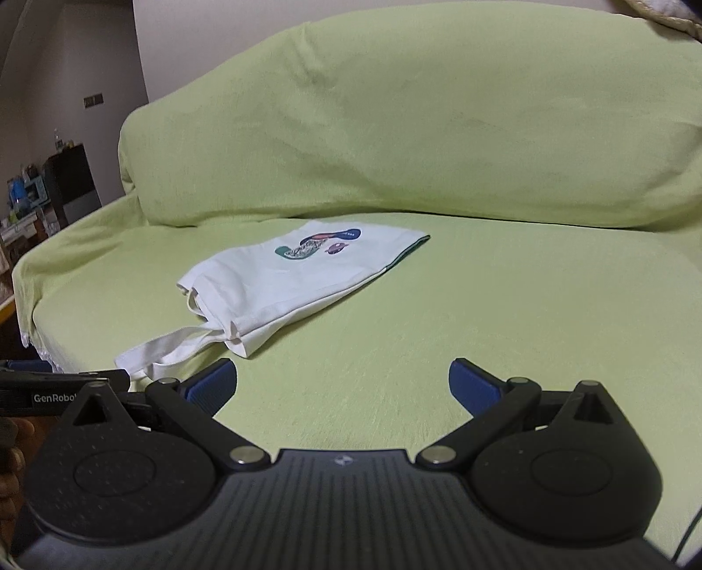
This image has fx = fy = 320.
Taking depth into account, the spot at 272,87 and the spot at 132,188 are 83.9cm apart.
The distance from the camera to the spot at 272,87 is 65.8cm.
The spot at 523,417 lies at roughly 7.5cm from the camera.
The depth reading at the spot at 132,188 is 112.9cm.
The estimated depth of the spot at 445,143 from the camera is 56.8cm.
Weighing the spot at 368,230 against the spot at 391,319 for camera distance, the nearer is the spot at 391,319.
